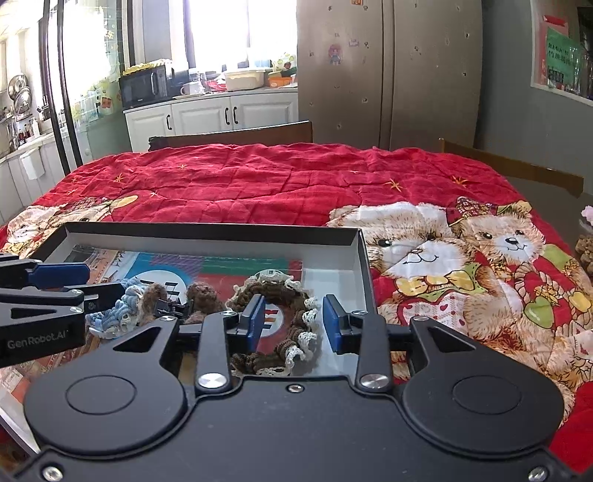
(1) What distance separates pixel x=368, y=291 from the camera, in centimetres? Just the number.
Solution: 16.2
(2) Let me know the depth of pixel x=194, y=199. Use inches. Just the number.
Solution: 13.6
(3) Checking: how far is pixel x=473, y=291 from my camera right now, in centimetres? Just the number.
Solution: 19.2
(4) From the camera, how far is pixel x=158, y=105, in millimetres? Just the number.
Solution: 1591
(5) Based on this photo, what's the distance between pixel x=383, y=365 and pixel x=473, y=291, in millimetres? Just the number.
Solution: 182
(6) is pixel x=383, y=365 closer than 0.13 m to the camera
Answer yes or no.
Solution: yes
